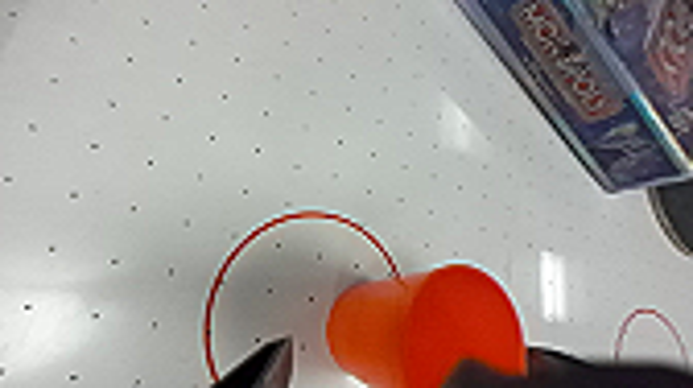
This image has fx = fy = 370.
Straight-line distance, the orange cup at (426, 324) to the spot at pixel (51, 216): 17cm.
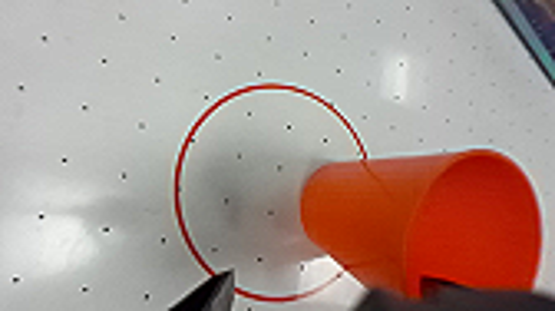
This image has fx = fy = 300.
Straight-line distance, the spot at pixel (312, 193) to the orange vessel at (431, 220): 6cm.
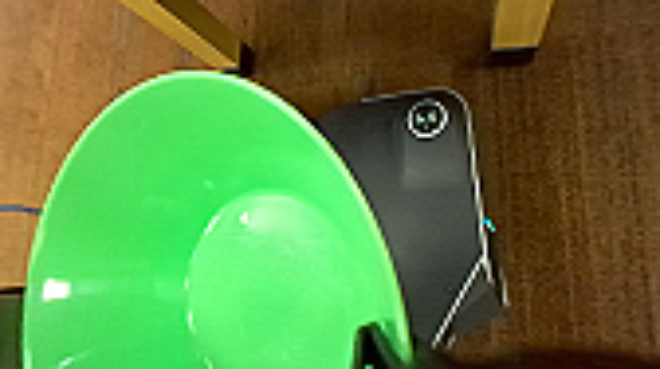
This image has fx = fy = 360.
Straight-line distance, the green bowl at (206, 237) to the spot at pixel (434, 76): 71cm.
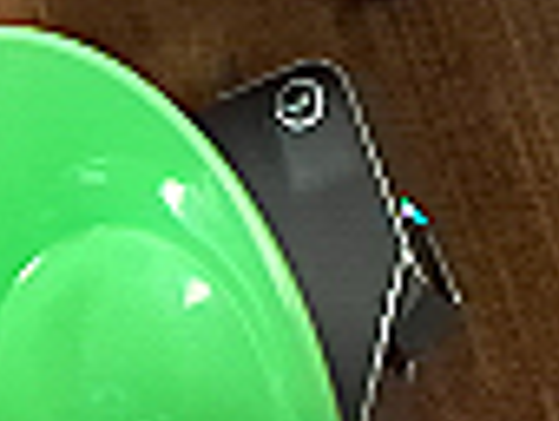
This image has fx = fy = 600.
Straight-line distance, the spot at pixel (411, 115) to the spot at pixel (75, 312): 78cm.
